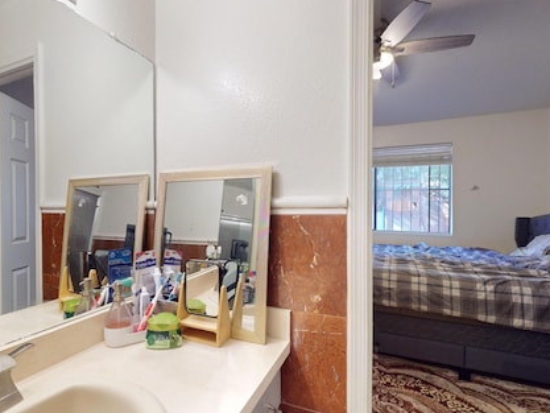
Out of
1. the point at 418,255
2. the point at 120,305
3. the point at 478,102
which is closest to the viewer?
the point at 120,305

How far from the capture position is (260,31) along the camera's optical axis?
1.02 meters

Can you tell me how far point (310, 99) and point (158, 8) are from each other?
0.72 meters

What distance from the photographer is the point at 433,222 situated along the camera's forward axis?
4633 millimetres

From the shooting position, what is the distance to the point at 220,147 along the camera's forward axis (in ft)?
3.48

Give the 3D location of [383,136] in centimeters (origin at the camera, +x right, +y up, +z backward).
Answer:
(147, 99, -470)

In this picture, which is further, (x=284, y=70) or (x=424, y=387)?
(x=424, y=387)

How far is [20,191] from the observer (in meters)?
0.70

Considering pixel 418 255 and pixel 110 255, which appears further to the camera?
pixel 418 255

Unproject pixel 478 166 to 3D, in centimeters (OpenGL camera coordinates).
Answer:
(246, 49, -432)

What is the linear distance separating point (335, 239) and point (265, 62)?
60 cm

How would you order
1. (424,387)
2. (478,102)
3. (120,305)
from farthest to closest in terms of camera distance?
(478,102) → (424,387) → (120,305)

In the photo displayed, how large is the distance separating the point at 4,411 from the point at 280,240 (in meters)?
0.76

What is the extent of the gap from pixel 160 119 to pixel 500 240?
4.46 metres

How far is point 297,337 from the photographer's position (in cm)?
97

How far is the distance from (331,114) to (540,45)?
3116 mm

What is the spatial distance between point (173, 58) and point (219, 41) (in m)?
0.20

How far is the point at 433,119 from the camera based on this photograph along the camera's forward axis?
443cm

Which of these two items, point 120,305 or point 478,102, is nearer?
point 120,305

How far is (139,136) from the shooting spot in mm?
1097

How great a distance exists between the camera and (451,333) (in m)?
2.28

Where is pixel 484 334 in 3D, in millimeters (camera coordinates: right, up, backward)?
(1319, -830, -2231)

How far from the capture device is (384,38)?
227 cm
